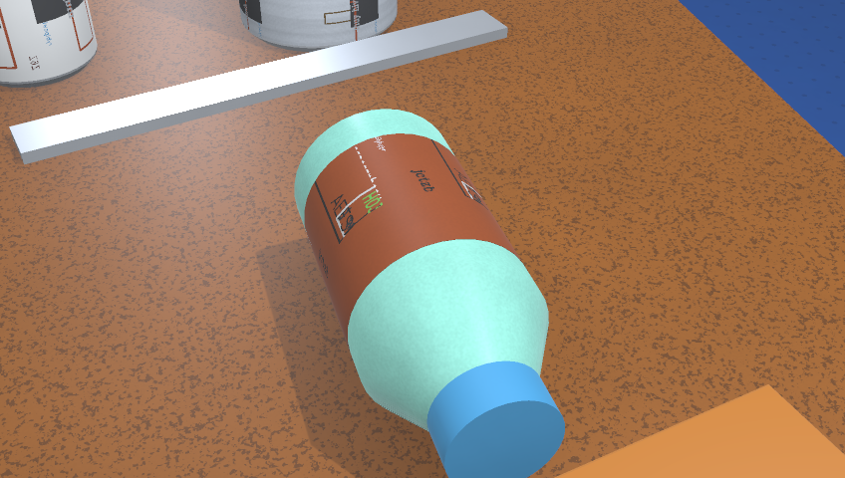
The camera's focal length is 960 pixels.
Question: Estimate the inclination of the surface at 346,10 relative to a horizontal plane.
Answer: 90 degrees

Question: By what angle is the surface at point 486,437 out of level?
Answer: 90 degrees

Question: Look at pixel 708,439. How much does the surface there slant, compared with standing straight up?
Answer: 90 degrees

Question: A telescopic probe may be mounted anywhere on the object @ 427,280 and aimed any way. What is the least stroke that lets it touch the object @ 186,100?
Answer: 10 cm

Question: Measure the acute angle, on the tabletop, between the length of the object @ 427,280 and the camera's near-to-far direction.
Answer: 18 degrees

